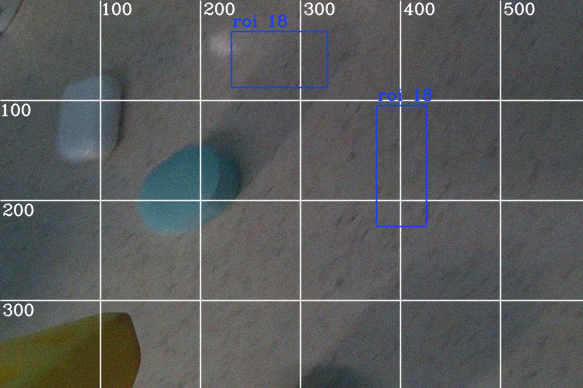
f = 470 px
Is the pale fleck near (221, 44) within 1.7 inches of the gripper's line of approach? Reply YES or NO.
NO

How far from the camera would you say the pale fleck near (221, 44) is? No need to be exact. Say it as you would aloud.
twelve inches

